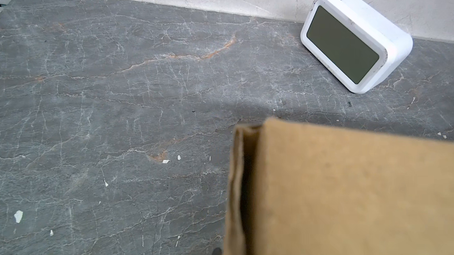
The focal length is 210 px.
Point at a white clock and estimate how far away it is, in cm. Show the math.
Position in the image: (357, 43)
Opposite edges: (310, 10), (391, 71)
Size in pixels = √((391 - 310)² + (71 - 10)²) = 101 px
Physical size ≈ 13.5 cm
Depth = focal length × physical size / size in pixels = 210 × 13.5 / 101 = 28.1 cm
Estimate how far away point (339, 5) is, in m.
0.268
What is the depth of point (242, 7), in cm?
38.2
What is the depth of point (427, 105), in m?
0.312
